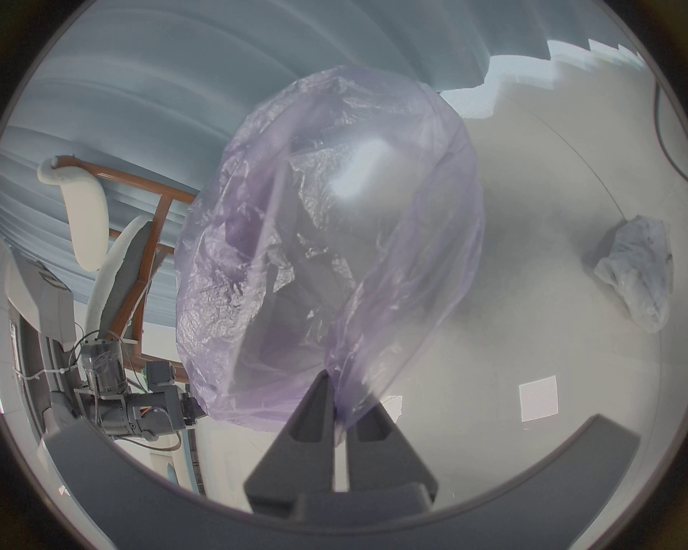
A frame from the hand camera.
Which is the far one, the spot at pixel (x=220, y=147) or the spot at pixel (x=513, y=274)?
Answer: The spot at pixel (x=220, y=147).
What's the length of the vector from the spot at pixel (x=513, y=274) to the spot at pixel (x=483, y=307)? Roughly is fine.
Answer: 5 cm.
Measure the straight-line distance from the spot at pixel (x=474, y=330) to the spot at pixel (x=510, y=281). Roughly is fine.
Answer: 7 cm.
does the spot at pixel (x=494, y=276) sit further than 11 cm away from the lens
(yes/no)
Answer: Yes.
